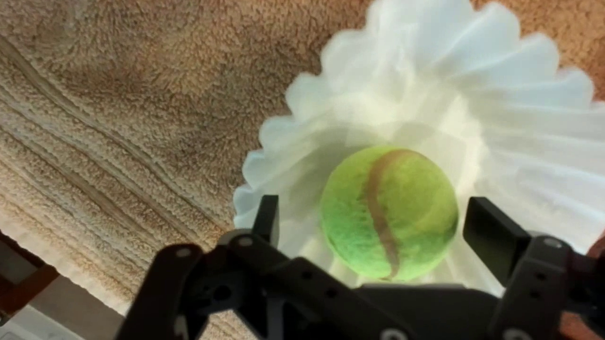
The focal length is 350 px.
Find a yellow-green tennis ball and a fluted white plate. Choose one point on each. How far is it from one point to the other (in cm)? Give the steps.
Yellow-green tennis ball: at (390, 212), depth ≈ 14.4 cm
Fluted white plate: at (426, 52), depth ≈ 13.8 cm
Offset in the image plane ≈ 6.6 cm
Depth offset = 14.4 - 13.8 = 0.6 cm
Distance = √(offset in the image plane² + depth offset²) = √(6.6² + 0.6²) = 6.6 cm
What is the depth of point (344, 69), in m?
0.12
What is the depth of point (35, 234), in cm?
21.7
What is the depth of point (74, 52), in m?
0.18
